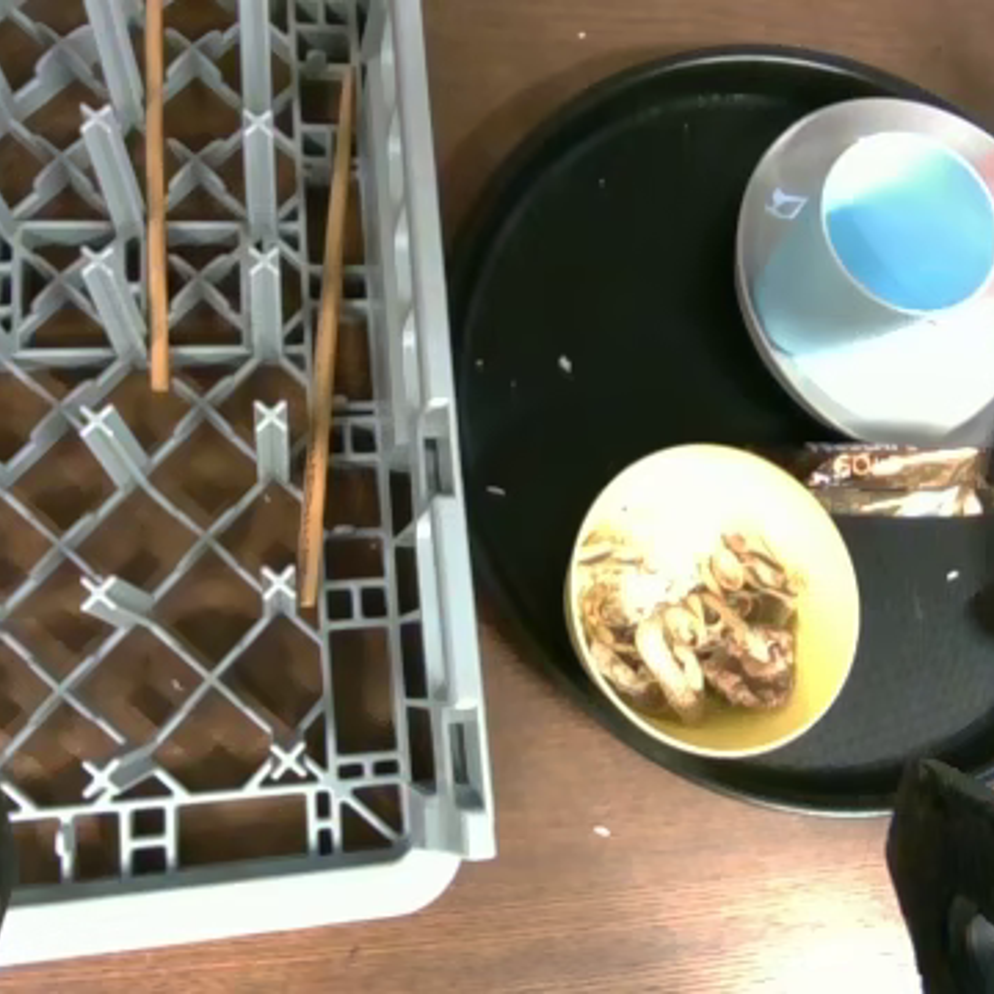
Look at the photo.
**Question:** Which side of the image, right or left, is farther from the blue cup? Format: JSON
**Answer:** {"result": "left"}

**Question:** If the image is split into two equal columns numbered 0 and 1 from the right, which holds the blue cup, column 0 or column 1? Format: JSON
**Answer:** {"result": "column 0"}

**Question:** Would a gripper entering from the right border of the photo reach the pale plate at column 893, row 385 sooner than one entering from the left border? Format: JSON
**Answer:** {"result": "yes"}

